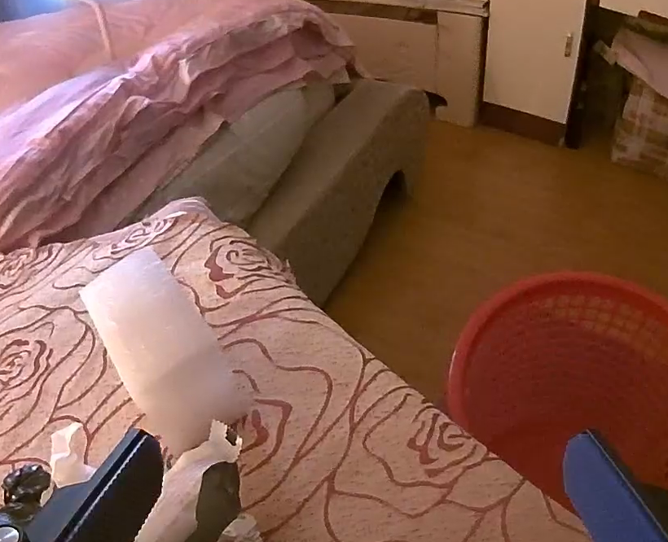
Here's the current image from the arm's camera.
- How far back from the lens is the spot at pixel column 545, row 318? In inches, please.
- 13.7 inches.
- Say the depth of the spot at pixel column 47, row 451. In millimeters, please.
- 227 millimeters.
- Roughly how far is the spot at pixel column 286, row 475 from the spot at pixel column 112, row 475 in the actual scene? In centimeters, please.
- 14.3 centimeters.
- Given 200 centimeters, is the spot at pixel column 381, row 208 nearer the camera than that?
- Yes.
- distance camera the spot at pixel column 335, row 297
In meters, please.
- 1.087 meters.
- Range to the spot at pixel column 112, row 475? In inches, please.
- 3.3 inches.
